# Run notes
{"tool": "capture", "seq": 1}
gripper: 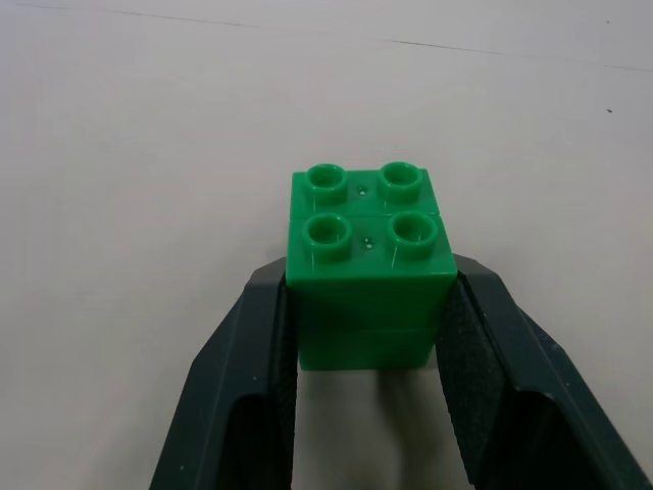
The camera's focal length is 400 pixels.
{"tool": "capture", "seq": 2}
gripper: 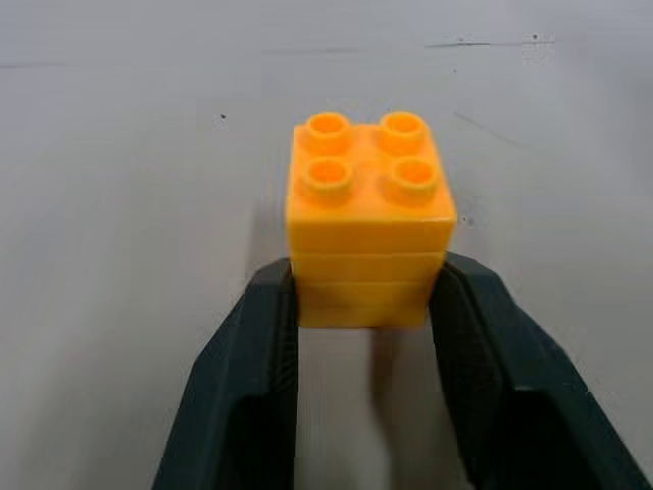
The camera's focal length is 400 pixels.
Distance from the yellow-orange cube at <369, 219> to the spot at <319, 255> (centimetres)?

1.4 centimetres

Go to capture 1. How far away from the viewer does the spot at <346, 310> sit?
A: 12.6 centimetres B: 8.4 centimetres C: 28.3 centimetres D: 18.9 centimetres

B

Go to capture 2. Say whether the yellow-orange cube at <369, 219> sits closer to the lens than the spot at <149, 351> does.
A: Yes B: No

A

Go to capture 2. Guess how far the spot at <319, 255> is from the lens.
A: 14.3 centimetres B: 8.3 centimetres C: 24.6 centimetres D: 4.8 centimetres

B

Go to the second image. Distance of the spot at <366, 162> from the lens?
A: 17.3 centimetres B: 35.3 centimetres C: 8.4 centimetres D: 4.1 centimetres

C

